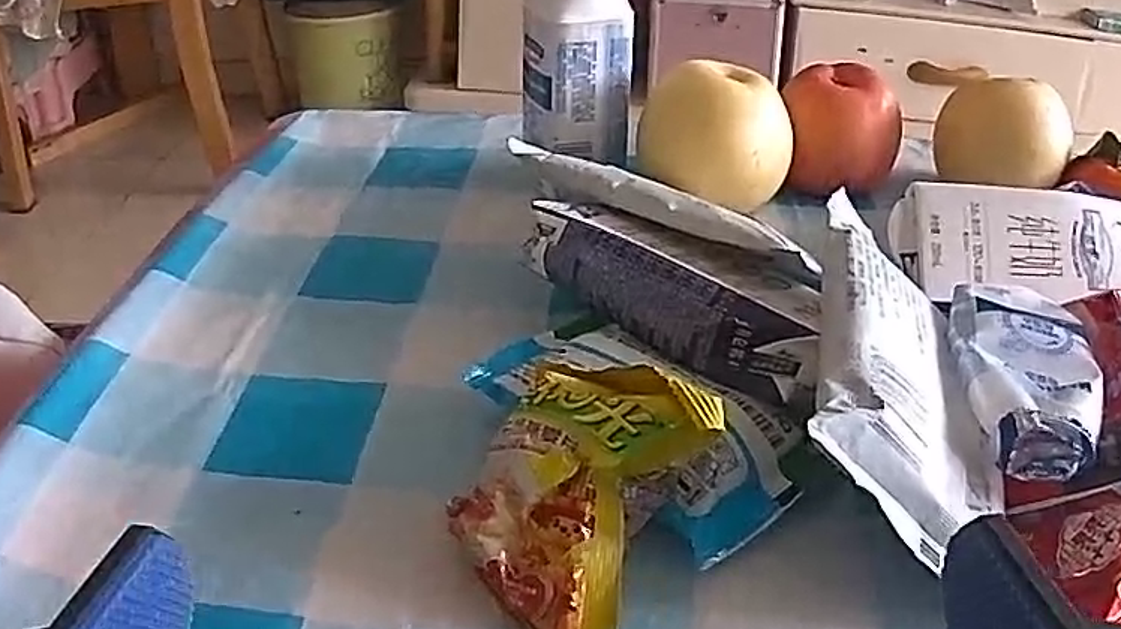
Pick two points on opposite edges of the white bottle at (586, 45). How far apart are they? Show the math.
True size: about 5.7 cm
Opposite edges: (520, 43), (632, 48)
Apparent size = sqrt((632 - 520)^2 + (48 - 43)^2) = 112 px
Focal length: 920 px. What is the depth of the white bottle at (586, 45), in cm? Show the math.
Distance from the camera = focal length * true size / apparent size = 920 * 5.7 / 112 = 46.8 cm
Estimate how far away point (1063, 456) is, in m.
0.249
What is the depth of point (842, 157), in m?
0.466
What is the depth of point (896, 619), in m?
0.240
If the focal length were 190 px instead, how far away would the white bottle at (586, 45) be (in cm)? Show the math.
Distance from the camera = focal length * true size / apparent size = 190 * 5.7 / 112 = 9.7 cm
